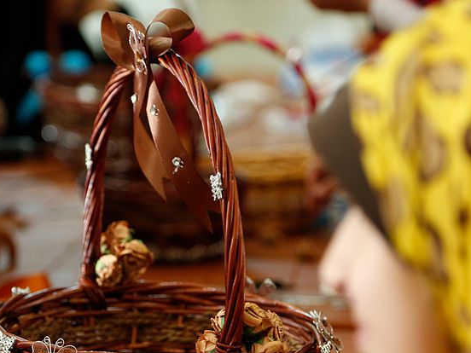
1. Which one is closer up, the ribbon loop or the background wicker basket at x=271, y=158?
The ribbon loop.
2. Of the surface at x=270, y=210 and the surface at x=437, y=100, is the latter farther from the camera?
No.
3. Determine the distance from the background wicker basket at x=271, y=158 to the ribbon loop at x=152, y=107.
3.3ft.
